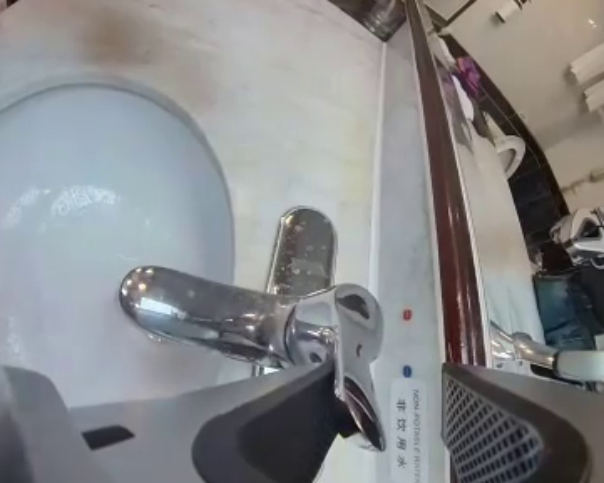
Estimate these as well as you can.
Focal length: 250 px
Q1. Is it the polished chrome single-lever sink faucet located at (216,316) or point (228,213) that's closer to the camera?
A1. The polished chrome single-lever sink faucet located at (216,316).

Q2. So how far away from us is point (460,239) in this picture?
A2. 189 mm.

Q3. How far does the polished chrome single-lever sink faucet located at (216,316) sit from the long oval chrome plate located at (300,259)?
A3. 133 mm.

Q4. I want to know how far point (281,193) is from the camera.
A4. 283 mm.

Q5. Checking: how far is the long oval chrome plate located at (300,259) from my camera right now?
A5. 261 mm.

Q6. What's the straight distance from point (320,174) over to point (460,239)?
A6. 189 mm.

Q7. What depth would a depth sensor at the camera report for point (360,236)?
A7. 305 mm.

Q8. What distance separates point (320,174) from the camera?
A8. 314 mm.

